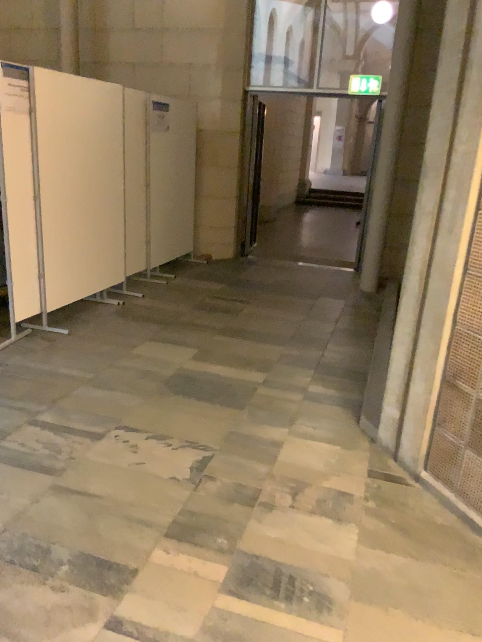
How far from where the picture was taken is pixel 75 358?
3.76 m

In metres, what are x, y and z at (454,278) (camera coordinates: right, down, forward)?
(0.93, -0.16, 2.30)

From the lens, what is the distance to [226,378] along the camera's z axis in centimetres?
358

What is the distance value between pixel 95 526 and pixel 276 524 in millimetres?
750

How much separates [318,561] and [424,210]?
61.6 inches

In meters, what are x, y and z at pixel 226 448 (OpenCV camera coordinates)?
(-0.07, 0.71, 2.78)

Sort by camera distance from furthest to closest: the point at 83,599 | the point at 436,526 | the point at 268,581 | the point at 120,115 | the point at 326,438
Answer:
the point at 120,115 → the point at 326,438 → the point at 436,526 → the point at 268,581 → the point at 83,599

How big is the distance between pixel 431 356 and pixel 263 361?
1.64m

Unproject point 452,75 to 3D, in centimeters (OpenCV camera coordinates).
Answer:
(90, -101, 223)

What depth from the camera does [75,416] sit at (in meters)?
2.99

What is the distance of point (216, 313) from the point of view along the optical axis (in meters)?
4.88

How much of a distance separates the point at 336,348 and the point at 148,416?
1.80 m

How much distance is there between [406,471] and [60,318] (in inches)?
123

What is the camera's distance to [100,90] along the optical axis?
4.45 m

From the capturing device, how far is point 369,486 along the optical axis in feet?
8.30

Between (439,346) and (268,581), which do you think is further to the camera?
(439,346)

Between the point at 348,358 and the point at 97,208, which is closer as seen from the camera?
the point at 348,358

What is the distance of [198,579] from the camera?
75.9 inches

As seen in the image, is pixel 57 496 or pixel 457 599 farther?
pixel 57 496

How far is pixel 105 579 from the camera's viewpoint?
1900 millimetres

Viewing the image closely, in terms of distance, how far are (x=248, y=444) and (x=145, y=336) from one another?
5.61ft

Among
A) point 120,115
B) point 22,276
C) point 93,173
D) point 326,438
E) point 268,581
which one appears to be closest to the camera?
point 268,581

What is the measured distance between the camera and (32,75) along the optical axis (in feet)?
12.0
